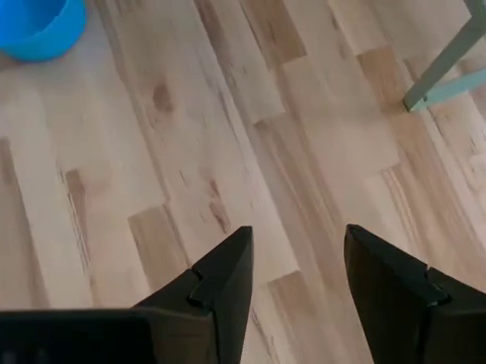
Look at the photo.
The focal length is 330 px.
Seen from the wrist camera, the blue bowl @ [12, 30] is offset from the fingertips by 11.1 inches left.
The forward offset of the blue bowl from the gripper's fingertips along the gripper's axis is 10.9 inches.
